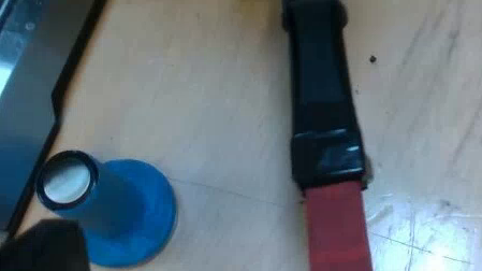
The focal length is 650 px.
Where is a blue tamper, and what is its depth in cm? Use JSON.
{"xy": [121, 201], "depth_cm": 27.6}
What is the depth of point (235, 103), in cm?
33.3
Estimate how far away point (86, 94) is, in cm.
33.9
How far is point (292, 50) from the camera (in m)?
0.243
